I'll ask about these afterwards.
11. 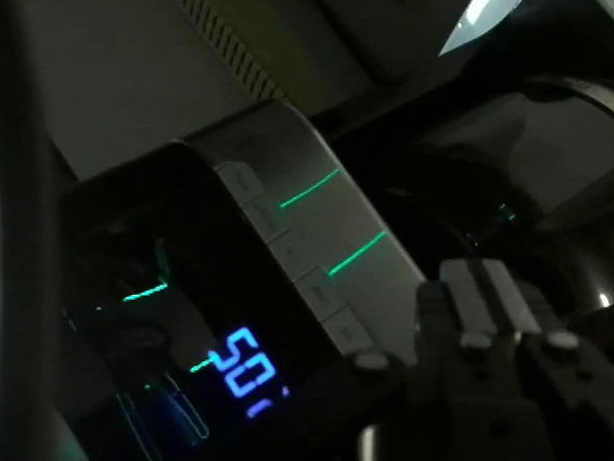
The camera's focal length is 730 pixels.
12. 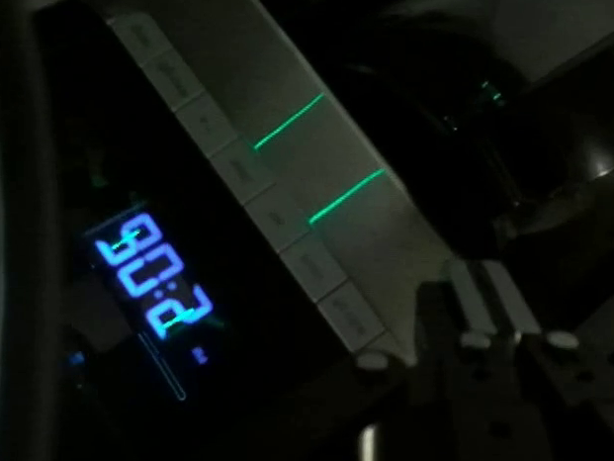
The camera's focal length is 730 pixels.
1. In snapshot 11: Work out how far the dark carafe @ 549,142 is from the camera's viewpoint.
About 0.333 m.
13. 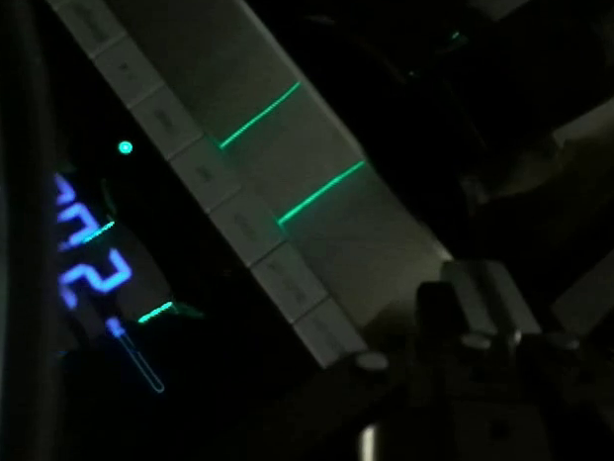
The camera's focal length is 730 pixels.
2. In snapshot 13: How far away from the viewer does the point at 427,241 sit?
About 0.184 m.
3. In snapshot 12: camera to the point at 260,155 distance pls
About 0.202 m.
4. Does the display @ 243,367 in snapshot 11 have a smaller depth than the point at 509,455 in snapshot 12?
Nope.
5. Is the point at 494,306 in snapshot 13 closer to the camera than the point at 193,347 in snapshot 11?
Yep.
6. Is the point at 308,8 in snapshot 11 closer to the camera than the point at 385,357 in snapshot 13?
Nope.
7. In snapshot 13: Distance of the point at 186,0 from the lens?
About 0.194 m.
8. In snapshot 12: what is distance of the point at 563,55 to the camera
About 0.264 m.
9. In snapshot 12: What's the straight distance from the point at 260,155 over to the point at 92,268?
About 0.054 m.
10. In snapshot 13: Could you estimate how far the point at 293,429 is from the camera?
About 0.103 m.
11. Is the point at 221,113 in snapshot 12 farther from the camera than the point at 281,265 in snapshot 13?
Yep.
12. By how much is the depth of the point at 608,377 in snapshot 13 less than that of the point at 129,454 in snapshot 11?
0.096 m.
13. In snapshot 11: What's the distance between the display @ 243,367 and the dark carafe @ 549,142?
About 0.187 m.
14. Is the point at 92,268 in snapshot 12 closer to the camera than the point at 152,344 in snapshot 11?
Yep.
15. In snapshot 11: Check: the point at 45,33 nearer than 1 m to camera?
Yep.
